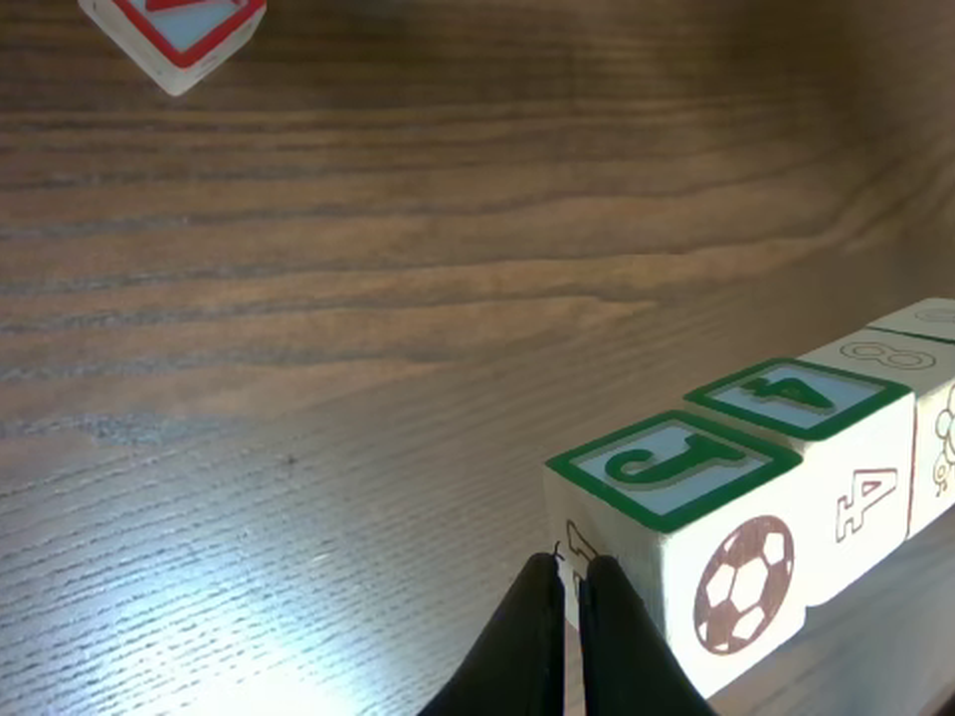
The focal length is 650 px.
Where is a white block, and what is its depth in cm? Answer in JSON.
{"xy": [942, 368], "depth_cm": 12.6}
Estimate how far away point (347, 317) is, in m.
0.215
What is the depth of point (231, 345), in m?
0.196
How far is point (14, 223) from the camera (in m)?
0.165
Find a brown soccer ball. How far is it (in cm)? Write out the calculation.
Position in the image: (743, 585)
Endpoints: (710, 651), (777, 518)
Apparent size = sqrt((777 - 710)^2 + (651 - 518)^2) = 149 px
Actual size: about 2.1 cm
Depth = focal length * actual size / apparent size = 650 * 2.1 / 149 = 9.2 cm
